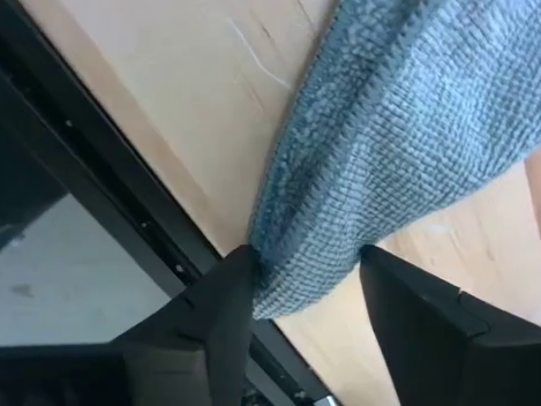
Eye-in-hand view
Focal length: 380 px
Operator: Does the direction the gripper faces take it within 4 centimetres of the grey-blue microfiber towel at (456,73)?
Robot: no
Operator: Say the depth of the grey-blue microfiber towel.
Robot: I'd say 9.4 centimetres.
